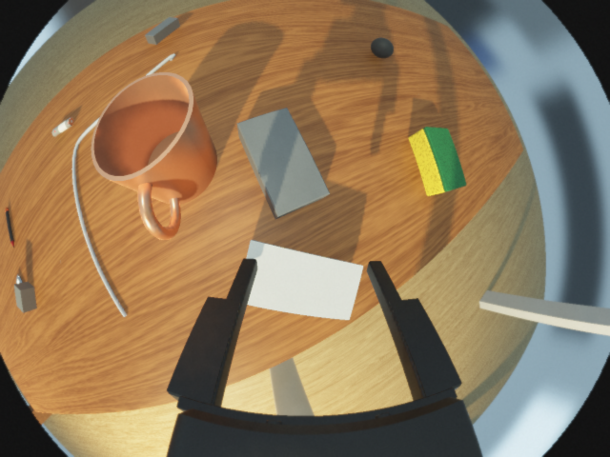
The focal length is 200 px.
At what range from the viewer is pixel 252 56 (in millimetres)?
202

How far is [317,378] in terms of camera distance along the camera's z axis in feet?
2.864

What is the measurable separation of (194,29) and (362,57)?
11.02 inches

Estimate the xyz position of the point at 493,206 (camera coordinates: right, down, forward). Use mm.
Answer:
(1713, -204, 1299)

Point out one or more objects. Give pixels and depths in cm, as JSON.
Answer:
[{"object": "mug", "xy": [146, 136], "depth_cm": 14.5}, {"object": "block", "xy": [302, 282], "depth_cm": 16.8}, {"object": "ball", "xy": [381, 48], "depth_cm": 22.0}, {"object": "sponge", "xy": [437, 160], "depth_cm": 21.0}]

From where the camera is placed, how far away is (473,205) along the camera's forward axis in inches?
11.00

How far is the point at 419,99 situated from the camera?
0.263 meters

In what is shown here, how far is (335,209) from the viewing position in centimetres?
21.6

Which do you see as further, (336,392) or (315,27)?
(336,392)

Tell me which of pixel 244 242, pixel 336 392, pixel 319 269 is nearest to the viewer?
pixel 319 269

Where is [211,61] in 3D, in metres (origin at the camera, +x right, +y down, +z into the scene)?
(-0.126, -0.224, 0.189)

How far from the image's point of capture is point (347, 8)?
25.1 centimetres

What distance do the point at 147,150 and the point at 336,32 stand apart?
347 millimetres

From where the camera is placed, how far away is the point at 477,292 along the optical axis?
119.3 centimetres

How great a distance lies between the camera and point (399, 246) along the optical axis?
234 mm

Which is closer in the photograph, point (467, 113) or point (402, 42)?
point (402, 42)

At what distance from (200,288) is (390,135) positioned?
0.293 m

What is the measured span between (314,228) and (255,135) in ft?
0.353
